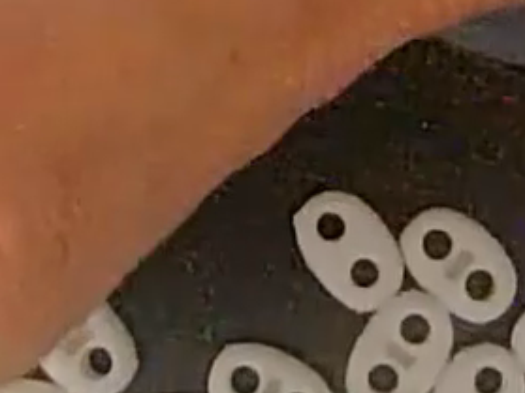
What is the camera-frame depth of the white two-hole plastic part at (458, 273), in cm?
21.2
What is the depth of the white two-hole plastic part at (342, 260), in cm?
21.3
